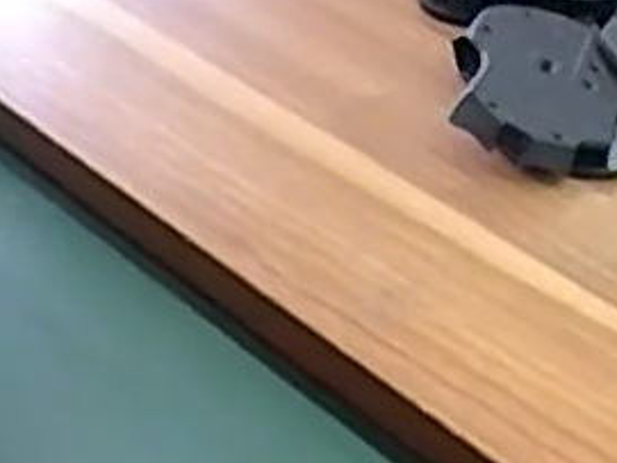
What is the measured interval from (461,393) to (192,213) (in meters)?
0.147

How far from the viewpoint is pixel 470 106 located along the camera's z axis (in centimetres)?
55.3

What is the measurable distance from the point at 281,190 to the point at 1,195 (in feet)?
0.444

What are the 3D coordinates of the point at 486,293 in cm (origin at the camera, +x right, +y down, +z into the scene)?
(6.8, 2.4, 49.4)

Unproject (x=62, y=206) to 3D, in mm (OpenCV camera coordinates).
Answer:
(-108, -11, 585)

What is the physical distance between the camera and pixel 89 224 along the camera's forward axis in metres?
0.577

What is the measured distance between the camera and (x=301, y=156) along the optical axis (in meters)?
0.558

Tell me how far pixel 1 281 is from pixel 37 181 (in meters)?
0.049

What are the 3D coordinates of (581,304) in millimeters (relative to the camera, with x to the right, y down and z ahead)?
(105, 28, 493)

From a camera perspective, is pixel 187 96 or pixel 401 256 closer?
pixel 401 256

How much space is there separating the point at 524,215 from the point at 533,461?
13.6 centimetres

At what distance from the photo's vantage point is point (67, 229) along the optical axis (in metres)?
0.581

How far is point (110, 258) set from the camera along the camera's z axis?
1.868 feet

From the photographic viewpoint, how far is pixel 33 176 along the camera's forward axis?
1.957 ft

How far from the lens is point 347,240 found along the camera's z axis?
51.8 cm

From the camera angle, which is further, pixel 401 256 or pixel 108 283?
pixel 108 283

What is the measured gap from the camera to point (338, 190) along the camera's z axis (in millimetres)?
541

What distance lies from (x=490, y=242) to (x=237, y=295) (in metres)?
0.103

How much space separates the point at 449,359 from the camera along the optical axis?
0.473 m

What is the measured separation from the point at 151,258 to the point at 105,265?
0.073 ft
